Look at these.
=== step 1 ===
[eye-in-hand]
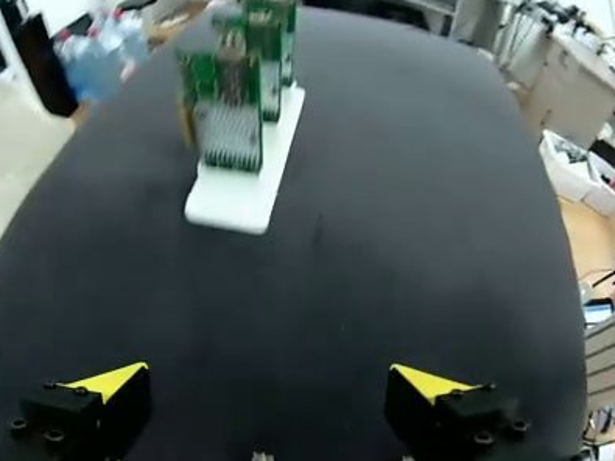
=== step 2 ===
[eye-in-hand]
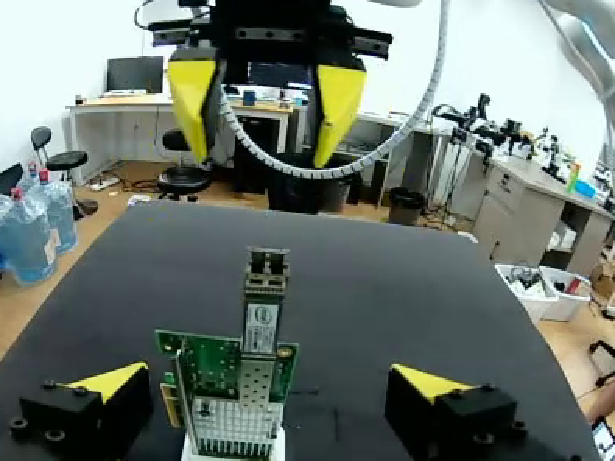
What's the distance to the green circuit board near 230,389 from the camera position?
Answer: 15.0 cm
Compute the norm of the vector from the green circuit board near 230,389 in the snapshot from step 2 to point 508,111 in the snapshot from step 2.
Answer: 334.3 cm
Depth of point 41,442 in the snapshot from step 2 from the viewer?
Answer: 4.2 cm
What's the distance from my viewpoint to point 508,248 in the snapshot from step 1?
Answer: 31.2 cm
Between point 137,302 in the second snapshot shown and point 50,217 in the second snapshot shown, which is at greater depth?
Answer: point 50,217 in the second snapshot shown
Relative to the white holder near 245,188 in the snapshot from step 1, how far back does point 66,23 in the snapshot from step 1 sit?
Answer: 114.6 cm
